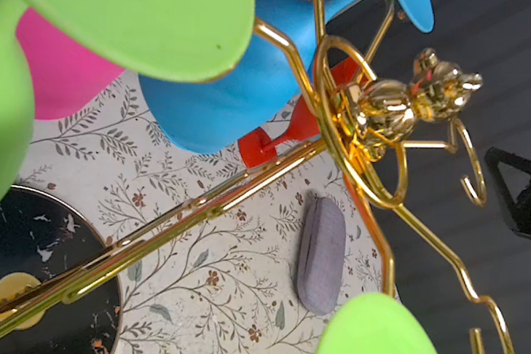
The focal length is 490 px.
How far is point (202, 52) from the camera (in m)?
0.100
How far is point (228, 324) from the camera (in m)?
0.501
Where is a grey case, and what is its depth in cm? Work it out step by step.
Pixel: (321, 234)
Edge pixels: (313, 312), (328, 198)
Size in the image = √((328 − 313)² + (312 − 198)²) = 115 px
Real size ≈ 15.0 cm
Depth = focal length × real size / size in the image = 490 × 15.0 / 115 = 63.9 cm
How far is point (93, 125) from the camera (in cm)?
44.1
